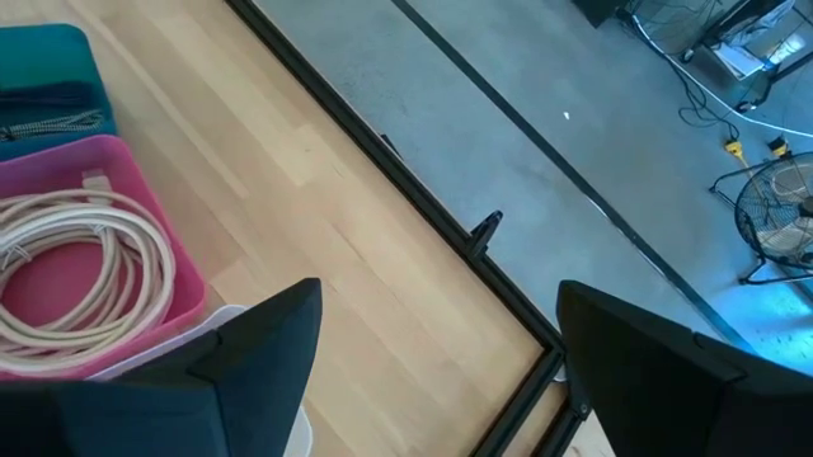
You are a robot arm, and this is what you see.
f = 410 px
Which image direction, left or right, takes a centred tool away from the pink bin @ (43, 172)? -> right
With col = 1 - int(2 * x / width), which index would the pink bin @ (43, 172) get, column 0 or column 1? -> column 1
